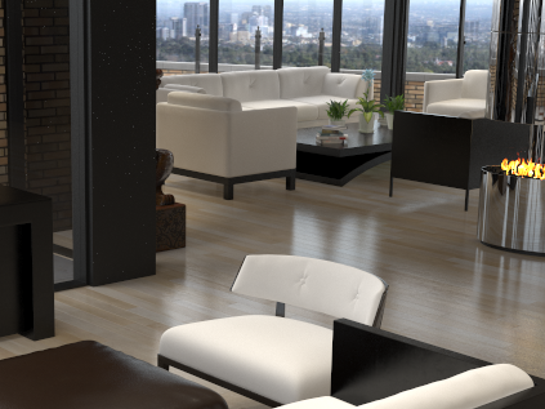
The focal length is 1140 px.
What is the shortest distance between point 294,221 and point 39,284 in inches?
137

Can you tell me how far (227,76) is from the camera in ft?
40.5

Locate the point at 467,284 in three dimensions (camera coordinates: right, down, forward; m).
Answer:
(1.19, 0.50, 7.16)

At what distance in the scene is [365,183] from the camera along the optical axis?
419 inches

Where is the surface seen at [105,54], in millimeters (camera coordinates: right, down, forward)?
(-982, -876, 6644)

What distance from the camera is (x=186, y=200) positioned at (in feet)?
31.7

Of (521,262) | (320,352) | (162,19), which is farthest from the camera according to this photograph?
(162,19)

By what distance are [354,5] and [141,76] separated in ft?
25.0

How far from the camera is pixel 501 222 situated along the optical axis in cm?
805

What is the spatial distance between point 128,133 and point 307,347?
112 inches

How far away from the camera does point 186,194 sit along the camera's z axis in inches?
392

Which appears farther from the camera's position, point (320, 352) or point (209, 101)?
point (209, 101)

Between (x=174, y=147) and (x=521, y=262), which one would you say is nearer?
(x=521, y=262)

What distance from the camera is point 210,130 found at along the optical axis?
384 inches

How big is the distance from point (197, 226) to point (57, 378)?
4.82 m

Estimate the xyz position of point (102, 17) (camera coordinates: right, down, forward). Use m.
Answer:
(-0.99, -1.09, 6.59)

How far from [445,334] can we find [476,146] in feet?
11.7

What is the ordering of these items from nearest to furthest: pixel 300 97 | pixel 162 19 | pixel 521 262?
1. pixel 521 262
2. pixel 162 19
3. pixel 300 97

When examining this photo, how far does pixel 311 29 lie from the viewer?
13635 millimetres

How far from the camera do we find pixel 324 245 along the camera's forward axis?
810cm

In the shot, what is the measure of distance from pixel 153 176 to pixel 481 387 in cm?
427

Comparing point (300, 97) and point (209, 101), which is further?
point (300, 97)

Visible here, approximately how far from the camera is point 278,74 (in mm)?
12902
